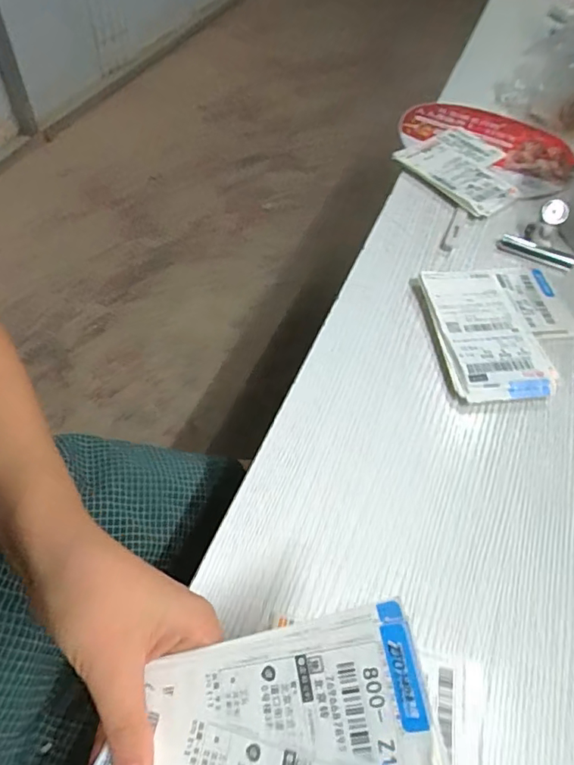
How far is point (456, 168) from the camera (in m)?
0.59
